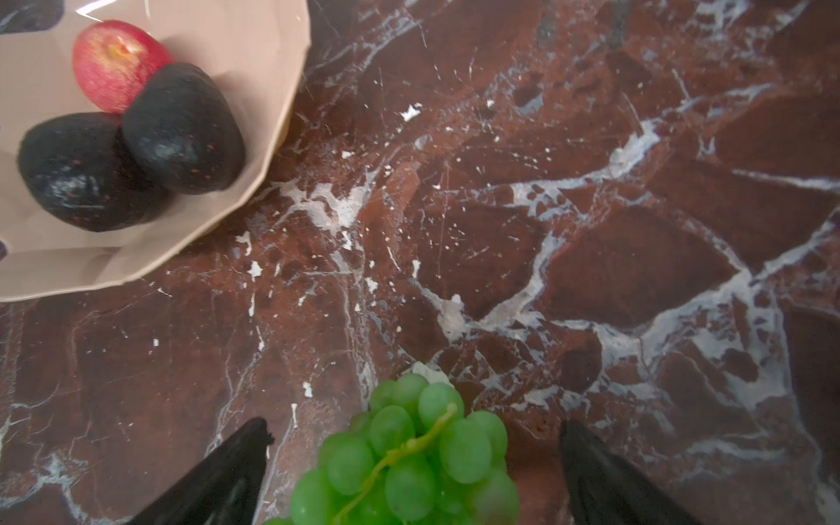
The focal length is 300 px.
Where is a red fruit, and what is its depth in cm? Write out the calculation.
Position in the image: (118, 55)
Edges: (82, 91), (142, 31)
Size in pixels = sqrt((142 - 82)^2 + (91 - 31)^2) = 85 px
True size: about 5.4 cm
Distance = focal length * true size / size in pixels = 300 * 5.4 / 85 = 19.1 cm
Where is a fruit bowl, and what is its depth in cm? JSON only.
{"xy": [246, 40], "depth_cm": 21.8}
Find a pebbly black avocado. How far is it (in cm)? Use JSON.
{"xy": [185, 143], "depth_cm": 16.3}
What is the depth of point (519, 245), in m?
0.166
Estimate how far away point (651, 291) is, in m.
0.148
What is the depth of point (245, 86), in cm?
22.3
